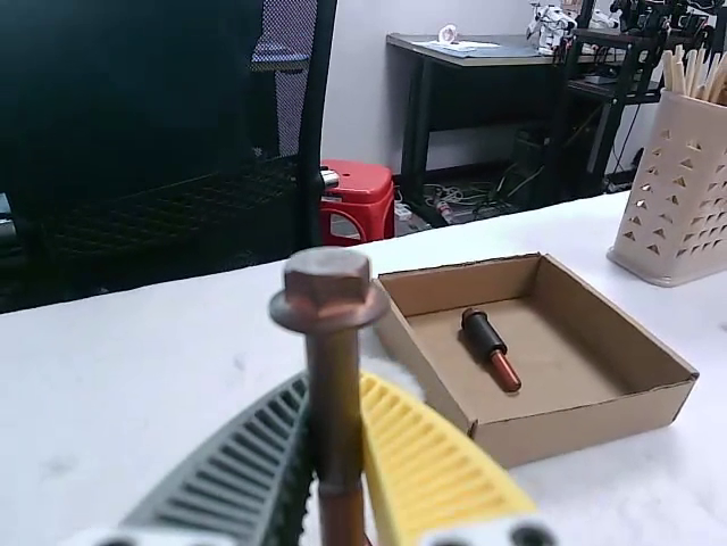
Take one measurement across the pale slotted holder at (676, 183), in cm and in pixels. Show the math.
True size ≈ 15.9 cm
Opposite edges: (659, 284), (719, 105)
Size in the image = √((719 - 659)² + (284 - 105)²) = 189 px
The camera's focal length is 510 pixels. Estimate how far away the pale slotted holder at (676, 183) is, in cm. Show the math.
Distance = focal length × true size / size in the image = 510 × 15.9 / 189 = 42.9 cm
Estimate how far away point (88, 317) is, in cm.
41.4
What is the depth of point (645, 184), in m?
0.464
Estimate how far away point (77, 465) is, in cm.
29.1
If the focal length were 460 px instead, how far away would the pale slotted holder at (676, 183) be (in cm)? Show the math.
Distance = focal length × true size / size in the image = 460 × 15.9 / 189 = 38.7 cm
